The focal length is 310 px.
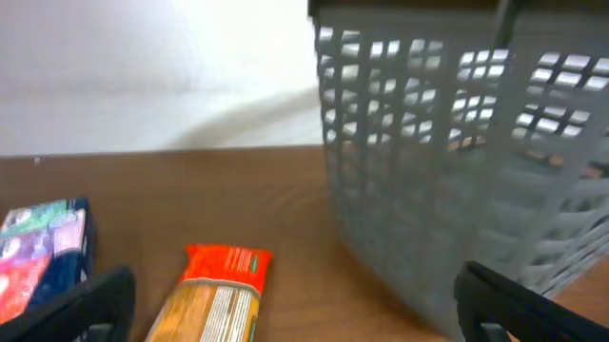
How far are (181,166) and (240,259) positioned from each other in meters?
0.311

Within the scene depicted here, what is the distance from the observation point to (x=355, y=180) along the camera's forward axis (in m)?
0.286

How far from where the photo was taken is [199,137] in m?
0.613

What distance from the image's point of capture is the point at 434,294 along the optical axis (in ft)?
0.842

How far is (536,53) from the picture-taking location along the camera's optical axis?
0.129m

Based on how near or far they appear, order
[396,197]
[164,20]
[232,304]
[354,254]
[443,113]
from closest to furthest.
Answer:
[443,113], [396,197], [232,304], [354,254], [164,20]

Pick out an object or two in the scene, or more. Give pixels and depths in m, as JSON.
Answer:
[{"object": "container", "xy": [428, 171], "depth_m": 0.205}, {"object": "long orange-topped pasta packet", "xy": [214, 294], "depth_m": 0.272}]

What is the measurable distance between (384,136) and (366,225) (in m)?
0.110

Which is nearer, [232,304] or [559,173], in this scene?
[559,173]

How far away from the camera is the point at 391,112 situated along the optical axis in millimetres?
214

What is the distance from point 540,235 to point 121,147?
2.188 ft

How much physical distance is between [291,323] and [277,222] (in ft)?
0.498

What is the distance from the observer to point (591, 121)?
0.133 meters

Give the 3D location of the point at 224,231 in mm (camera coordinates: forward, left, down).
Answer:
(400, 105, 78)

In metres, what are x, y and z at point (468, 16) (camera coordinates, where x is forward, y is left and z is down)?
(0.148, -0.079, -0.075)

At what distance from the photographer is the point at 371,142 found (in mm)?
245

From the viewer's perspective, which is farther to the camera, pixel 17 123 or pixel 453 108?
pixel 17 123

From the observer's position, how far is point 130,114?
58.0 cm
